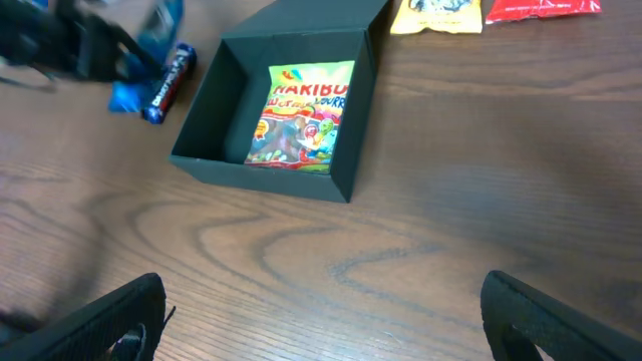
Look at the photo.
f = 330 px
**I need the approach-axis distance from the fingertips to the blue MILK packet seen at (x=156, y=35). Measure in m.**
0.347

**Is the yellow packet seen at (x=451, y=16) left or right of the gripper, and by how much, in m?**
right by 0.167

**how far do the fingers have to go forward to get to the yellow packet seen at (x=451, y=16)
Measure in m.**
0.388

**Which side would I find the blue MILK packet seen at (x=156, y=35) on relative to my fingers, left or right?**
left

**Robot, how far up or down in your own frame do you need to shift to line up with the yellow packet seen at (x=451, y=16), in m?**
up by 0.089

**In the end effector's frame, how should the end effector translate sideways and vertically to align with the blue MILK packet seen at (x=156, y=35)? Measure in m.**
left by 0.194 / up by 0.067

